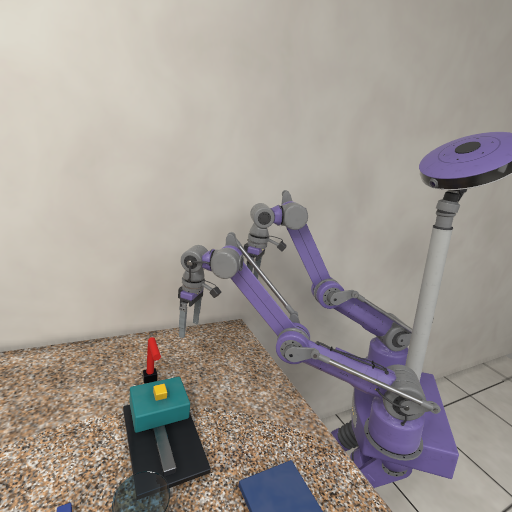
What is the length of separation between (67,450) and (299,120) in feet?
4.082

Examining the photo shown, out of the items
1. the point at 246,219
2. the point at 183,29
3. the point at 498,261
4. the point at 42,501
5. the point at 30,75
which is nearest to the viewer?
the point at 42,501

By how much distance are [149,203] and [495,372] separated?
3323 millimetres

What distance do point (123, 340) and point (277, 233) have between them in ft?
2.407

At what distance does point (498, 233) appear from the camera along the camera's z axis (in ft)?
7.291

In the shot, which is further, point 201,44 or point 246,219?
point 246,219

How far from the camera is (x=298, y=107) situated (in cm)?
119.6

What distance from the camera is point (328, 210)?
57.05 inches

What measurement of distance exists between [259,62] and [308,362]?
38.43 inches

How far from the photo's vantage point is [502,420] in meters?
2.327

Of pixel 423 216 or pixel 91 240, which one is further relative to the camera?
pixel 423 216

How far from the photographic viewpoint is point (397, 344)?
3.983ft

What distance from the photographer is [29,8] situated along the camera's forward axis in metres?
0.780

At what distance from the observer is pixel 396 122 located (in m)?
1.437

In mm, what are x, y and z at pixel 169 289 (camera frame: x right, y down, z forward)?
(-333, 129, 1235)

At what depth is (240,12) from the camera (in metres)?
0.991

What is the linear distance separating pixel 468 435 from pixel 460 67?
2.224 meters

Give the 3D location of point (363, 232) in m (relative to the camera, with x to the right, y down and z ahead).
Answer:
(0.537, -0.117, 1.606)

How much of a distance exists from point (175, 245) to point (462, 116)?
5.098 ft

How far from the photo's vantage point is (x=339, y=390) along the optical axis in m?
2.051

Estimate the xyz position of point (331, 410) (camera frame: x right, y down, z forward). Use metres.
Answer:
(0.493, 1.009, 2.097)

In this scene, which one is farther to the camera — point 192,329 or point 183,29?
point 192,329

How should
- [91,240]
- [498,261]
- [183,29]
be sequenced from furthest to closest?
[498,261] → [91,240] → [183,29]
